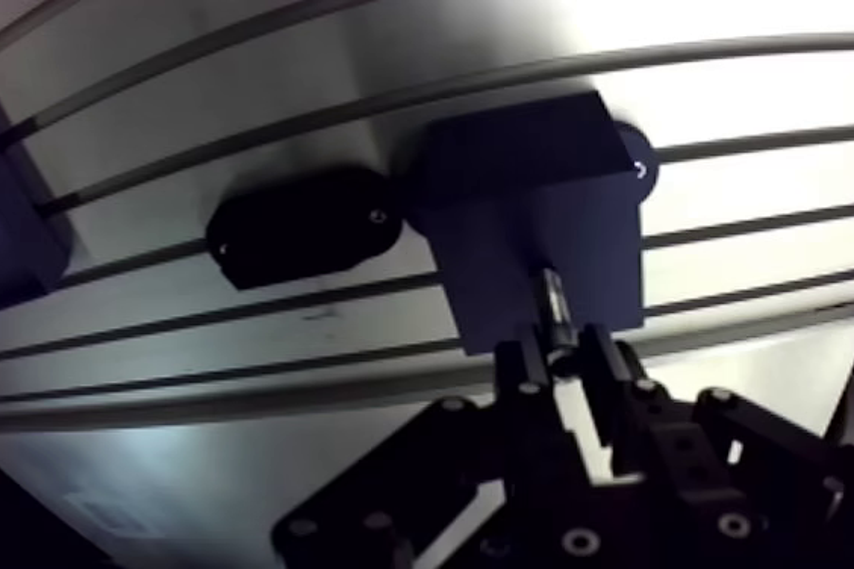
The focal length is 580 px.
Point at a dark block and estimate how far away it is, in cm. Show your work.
Position in the image: (524, 197)
Edge pixels: (429, 241), (641, 204)
Apparent size = √((641 − 429)² + (241 − 204)²) = 215 px
Actual size ≈ 7.4 cm
Depth = focal length × actual size ÷ apparent size = 580 × 7.4 ÷ 215 = 20.0 cm
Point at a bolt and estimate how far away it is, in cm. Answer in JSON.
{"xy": [551, 300], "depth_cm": 19.1}
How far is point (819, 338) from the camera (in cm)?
31.8
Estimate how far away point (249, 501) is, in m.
0.454
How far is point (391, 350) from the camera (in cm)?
34.9
